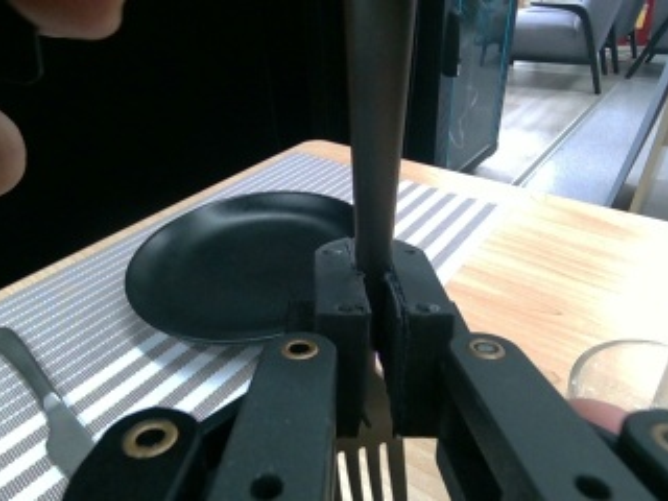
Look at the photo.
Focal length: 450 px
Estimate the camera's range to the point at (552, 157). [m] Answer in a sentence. From the viewpoint of this photo, the point at (552, 157) is 2.125 metres away.
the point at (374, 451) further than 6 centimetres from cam yep
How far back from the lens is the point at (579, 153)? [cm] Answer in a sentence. Along the camera's viewing axis, the point at (579, 153) is 215.3 centimetres out.
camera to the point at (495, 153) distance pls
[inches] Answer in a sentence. The point at (495, 153) sits 86.1 inches from the camera.
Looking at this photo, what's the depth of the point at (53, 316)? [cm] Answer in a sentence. Seen from the camera, the point at (53, 316) lies at a depth of 36.3 centimetres.
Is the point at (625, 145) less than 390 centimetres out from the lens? yep
